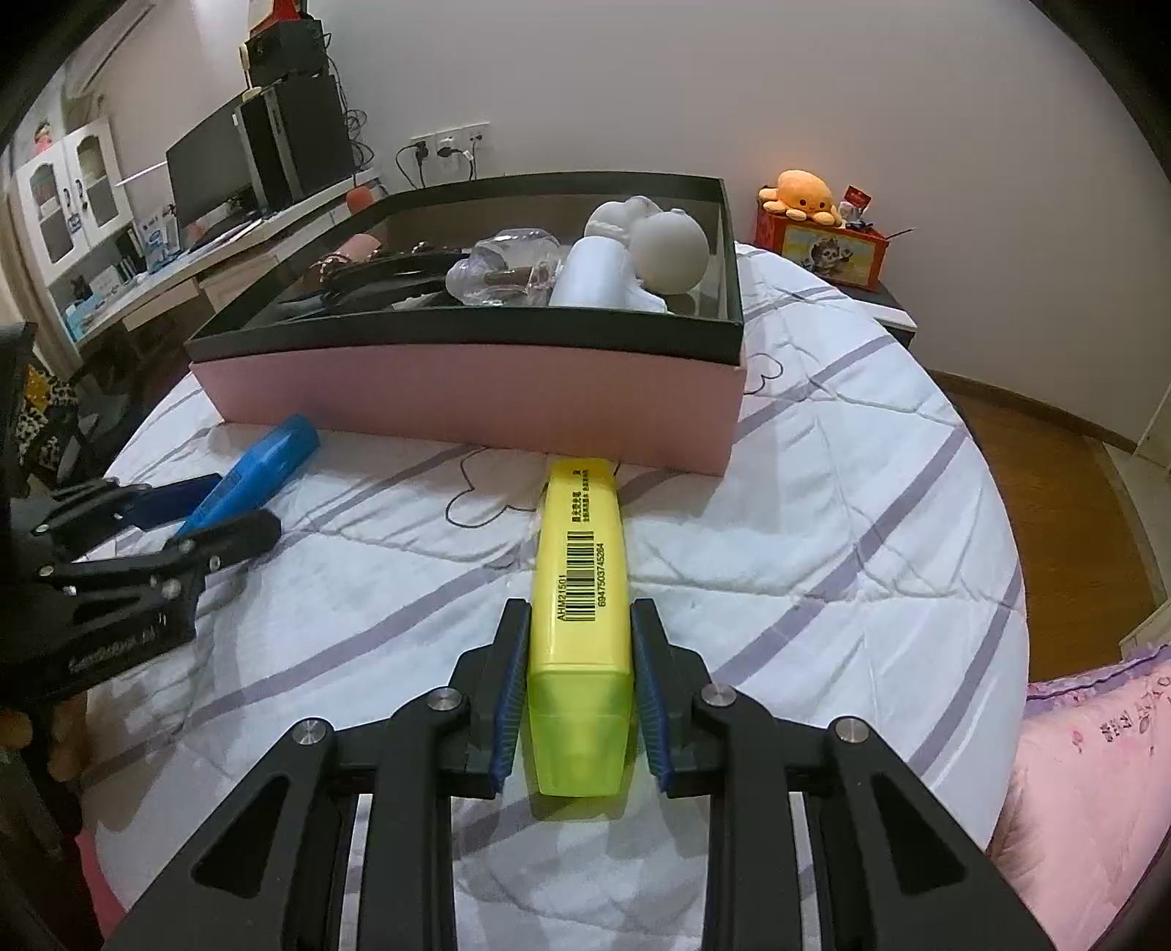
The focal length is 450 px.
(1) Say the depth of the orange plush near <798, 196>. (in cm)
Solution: 77.3
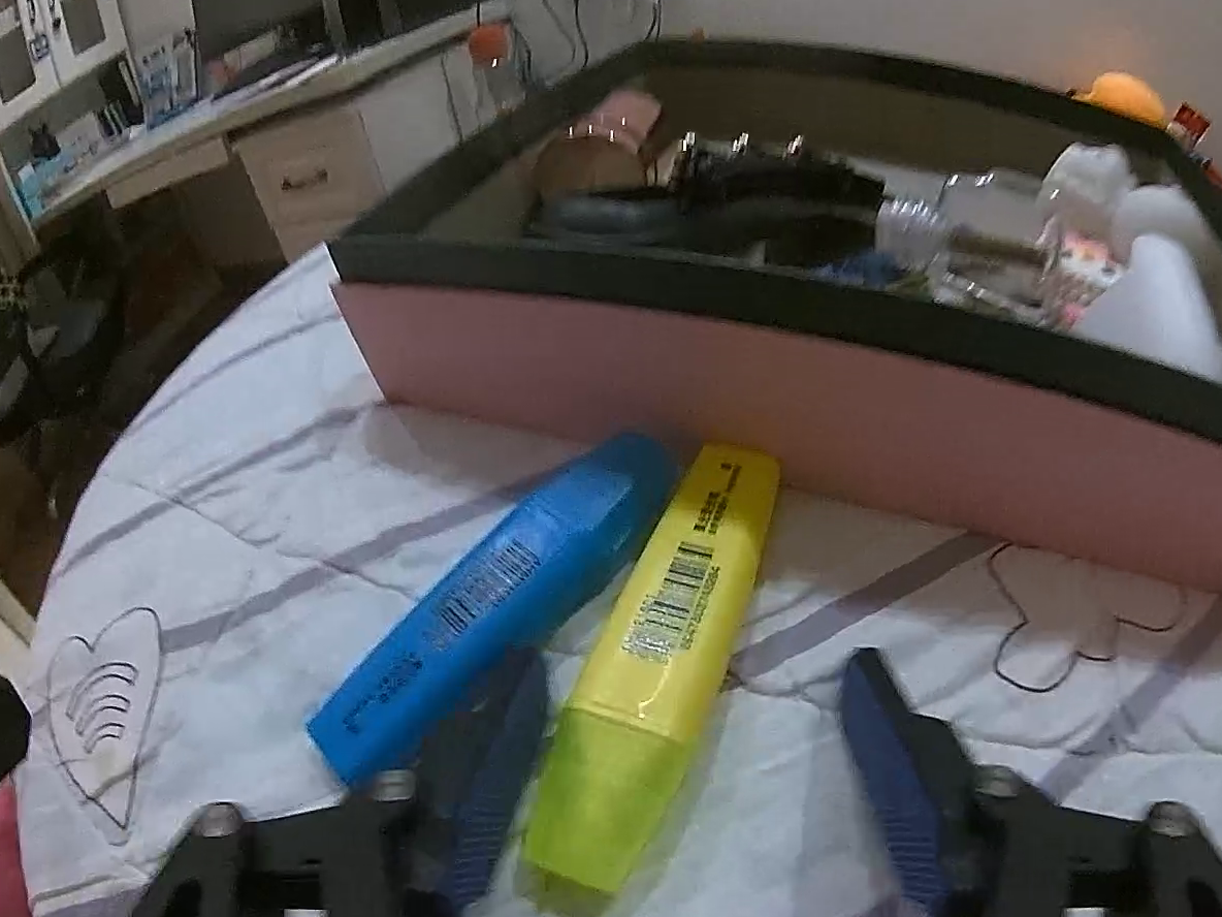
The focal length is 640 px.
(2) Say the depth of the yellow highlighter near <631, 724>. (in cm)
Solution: 10.1
